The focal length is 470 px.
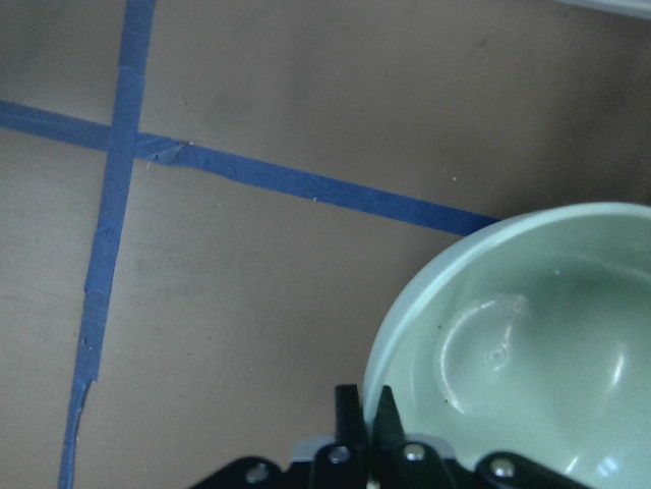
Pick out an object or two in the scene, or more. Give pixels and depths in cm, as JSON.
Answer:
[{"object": "green bowl", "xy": [529, 337], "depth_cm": 19.1}]

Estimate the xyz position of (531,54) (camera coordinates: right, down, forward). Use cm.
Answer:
(7.6, -7.1, 17.7)

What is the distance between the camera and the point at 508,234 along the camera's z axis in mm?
152

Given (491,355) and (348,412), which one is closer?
(348,412)

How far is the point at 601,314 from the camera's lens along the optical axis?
0.614ft

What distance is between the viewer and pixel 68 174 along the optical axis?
0.184 m

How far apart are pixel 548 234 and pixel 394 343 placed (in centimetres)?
6.8

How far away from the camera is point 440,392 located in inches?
7.43

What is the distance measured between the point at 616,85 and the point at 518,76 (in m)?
0.039

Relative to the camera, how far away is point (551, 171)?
7.35 inches

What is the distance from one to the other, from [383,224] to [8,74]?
6.01 inches

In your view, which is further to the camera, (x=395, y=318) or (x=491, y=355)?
(x=491, y=355)

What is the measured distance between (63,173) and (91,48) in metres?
0.048

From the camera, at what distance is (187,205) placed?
0.614 feet

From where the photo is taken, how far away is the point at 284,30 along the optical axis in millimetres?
174

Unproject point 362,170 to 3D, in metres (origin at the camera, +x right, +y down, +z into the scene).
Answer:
(0.014, -0.029, 0.185)

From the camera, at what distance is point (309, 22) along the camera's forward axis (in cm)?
17.3

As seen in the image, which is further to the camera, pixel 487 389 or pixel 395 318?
pixel 487 389
